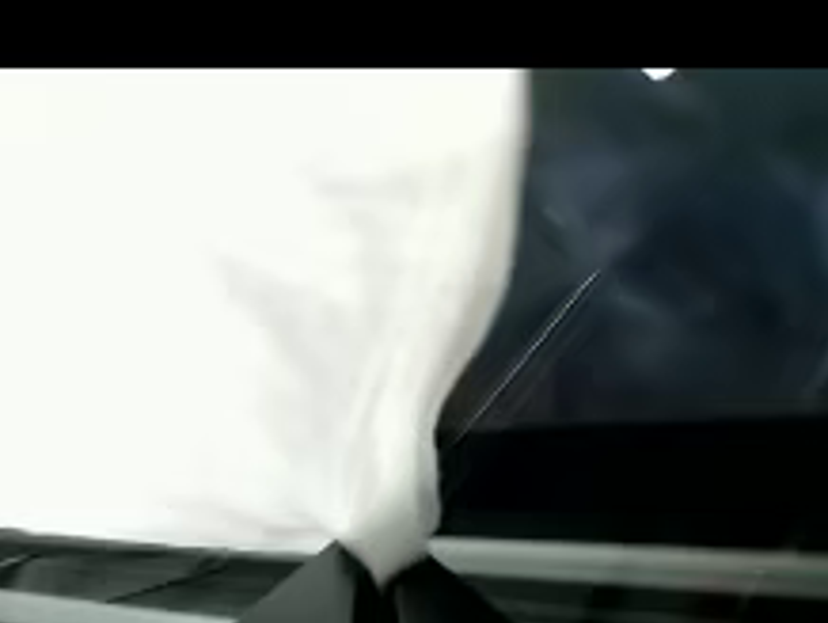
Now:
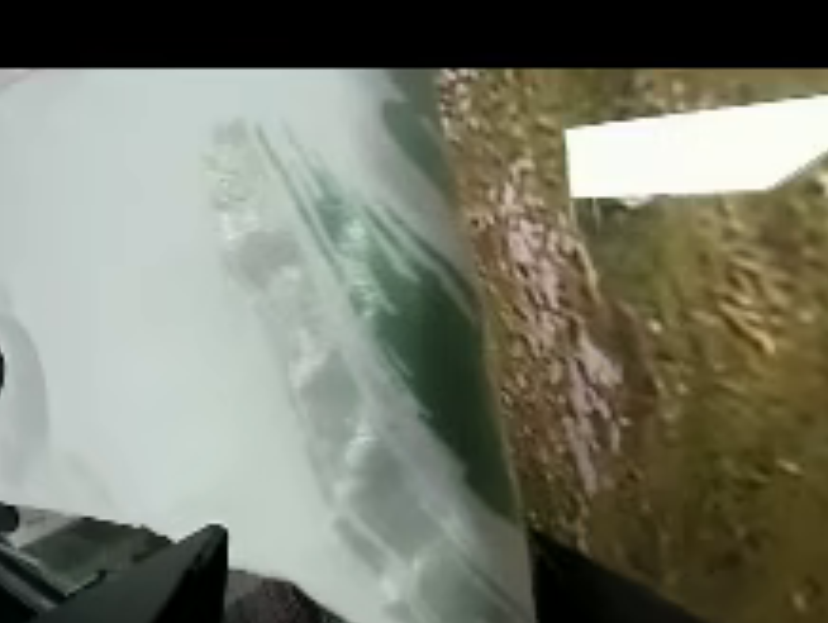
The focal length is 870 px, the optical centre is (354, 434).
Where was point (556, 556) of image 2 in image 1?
on the gripper
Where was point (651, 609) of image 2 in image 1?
on the gripper
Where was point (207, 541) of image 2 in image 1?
on the gripper
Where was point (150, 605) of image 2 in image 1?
on the gripper
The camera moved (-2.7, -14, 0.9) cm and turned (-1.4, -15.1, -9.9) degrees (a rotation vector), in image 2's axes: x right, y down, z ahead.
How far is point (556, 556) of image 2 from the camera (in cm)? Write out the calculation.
Same point in image 1: it moves with the camera, so can't triangulate
Depth by eye ≈ 17.7 cm
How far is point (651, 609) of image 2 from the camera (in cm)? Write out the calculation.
Same point in image 1: it moves with the camera, so can't triangulate
Depth by eye ≈ 15.1 cm
